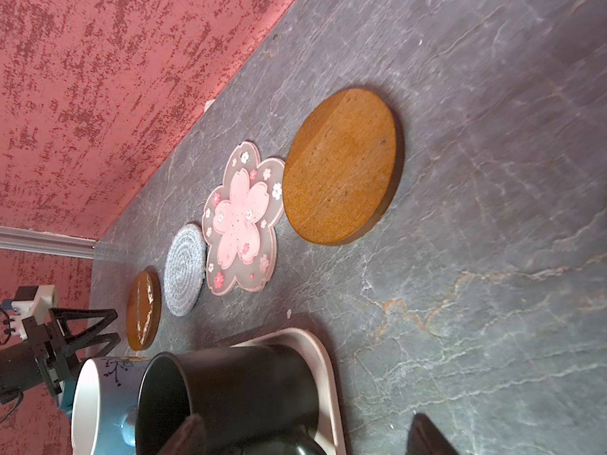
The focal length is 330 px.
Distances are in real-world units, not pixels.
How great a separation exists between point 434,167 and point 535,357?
0.355ft

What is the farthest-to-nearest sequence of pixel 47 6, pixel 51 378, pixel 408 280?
pixel 51 378 > pixel 47 6 > pixel 408 280

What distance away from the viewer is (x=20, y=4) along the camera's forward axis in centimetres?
33.9

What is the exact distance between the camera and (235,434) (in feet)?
0.599

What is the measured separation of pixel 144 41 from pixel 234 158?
16.5cm

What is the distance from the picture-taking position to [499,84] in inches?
7.35

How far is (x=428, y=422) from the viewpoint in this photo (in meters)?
0.086

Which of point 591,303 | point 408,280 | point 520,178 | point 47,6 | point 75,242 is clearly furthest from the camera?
point 75,242

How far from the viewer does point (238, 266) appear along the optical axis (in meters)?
0.333

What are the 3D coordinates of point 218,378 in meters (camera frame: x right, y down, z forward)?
(-0.050, 0.083, 0.191)

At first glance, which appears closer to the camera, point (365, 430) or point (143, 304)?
point (365, 430)

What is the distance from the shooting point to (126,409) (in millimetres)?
260

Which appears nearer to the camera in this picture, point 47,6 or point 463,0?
point 463,0

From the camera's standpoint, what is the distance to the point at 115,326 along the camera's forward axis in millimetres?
583

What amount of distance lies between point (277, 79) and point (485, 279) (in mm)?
266

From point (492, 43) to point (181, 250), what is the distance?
0.370 metres

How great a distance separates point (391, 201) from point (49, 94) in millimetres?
461

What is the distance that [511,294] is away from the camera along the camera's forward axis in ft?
0.537

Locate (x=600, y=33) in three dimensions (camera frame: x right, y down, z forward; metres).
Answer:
(0.135, -0.082, 0.158)

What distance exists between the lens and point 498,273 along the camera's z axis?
17.0 cm

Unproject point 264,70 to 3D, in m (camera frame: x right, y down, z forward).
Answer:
(-0.042, -0.154, 0.365)

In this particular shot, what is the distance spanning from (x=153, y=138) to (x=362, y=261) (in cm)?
44.2

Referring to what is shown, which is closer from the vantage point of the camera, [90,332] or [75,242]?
[90,332]
